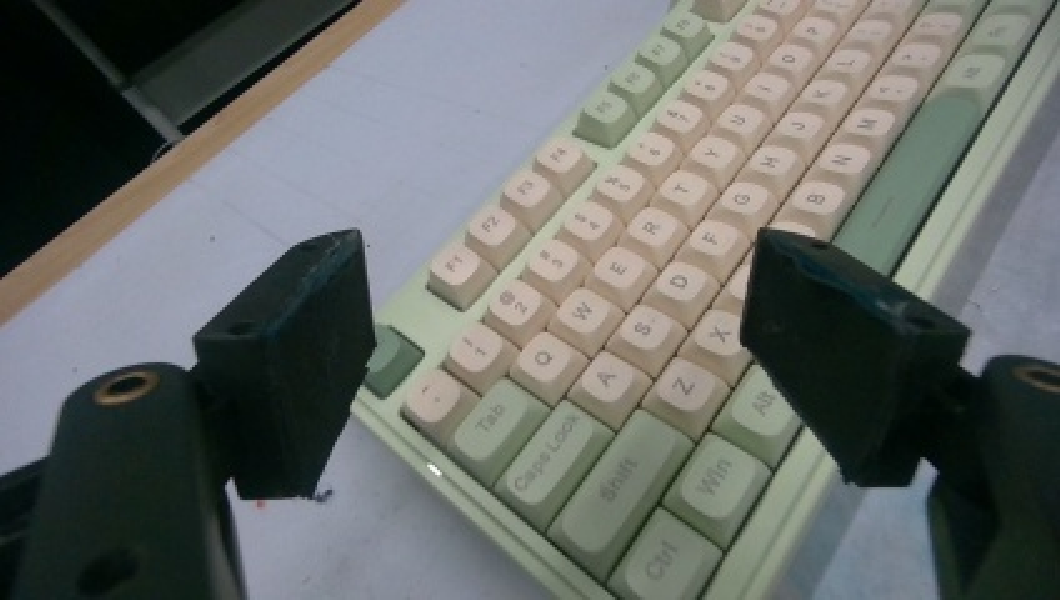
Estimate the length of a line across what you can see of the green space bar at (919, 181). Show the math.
Actual size ≈ 1.8 cm
Edges: (885, 161), (938, 193)
Apparent size = √((938 − 885)² + (193 − 161)²) = 62 px
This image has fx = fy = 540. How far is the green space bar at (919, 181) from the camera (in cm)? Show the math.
Distance from the camera = focal length × actual size ÷ apparent size = 540 × 1.8 ÷ 62 = 15.7 cm
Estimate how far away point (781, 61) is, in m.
0.204
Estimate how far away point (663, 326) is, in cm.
15.5
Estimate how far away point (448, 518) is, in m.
0.172
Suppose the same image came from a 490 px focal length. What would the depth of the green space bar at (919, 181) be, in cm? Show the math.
Distance from the camera = focal length × actual size ÷ apparent size = 490 × 1.8 ÷ 62 = 14.2 cm
